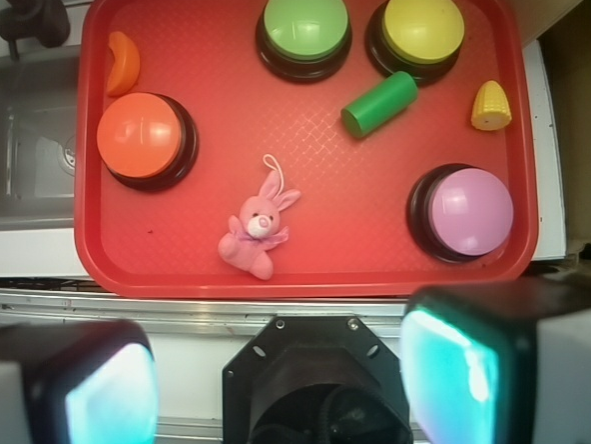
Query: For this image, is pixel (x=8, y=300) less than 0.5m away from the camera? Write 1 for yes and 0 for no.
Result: 1
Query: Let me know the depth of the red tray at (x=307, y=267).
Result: 29.0cm, roughly.
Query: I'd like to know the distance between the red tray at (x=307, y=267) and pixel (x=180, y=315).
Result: Looks like 11.8cm.
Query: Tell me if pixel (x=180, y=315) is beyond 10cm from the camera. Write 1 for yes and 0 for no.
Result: 1
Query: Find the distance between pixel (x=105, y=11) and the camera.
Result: Depth: 28.2cm.
